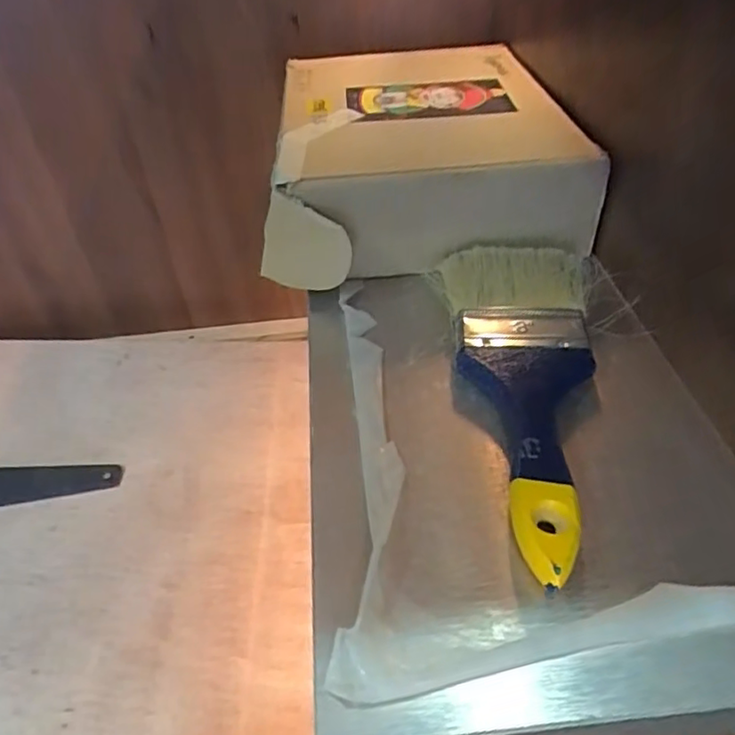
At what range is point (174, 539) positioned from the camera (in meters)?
0.582

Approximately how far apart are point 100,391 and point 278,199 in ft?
1.505

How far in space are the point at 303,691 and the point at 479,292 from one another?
1.132 ft

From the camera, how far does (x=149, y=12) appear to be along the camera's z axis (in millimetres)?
681

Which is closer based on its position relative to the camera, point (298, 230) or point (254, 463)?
point (298, 230)

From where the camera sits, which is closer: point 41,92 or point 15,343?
point 41,92

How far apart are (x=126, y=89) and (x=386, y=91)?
1.236 ft

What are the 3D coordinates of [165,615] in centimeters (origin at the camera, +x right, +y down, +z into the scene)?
(-17.5, 21.4, 52.5)

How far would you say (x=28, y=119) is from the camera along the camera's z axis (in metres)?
0.700

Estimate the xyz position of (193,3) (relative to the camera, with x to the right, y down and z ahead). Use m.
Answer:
(-0.179, -0.375, 0.625)

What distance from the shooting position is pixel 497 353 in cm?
32.4

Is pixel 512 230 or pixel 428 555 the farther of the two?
pixel 512 230

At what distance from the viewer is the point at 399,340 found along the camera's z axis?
36.1 cm

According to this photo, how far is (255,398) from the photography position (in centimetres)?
70.3

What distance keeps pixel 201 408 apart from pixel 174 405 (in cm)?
3.3

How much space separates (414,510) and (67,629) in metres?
0.400

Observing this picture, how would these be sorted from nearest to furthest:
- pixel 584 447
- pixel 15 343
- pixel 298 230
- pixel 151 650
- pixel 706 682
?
pixel 706 682 < pixel 584 447 < pixel 298 230 < pixel 151 650 < pixel 15 343

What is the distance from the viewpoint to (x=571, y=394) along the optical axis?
0.316 meters

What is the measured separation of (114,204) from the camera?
75.8 centimetres

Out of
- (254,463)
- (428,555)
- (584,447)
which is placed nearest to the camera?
(428,555)

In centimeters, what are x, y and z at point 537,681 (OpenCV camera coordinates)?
(6.1, 11.2, 21.8)

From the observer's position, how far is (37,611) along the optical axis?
526 millimetres

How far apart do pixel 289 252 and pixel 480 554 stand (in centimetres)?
21.4
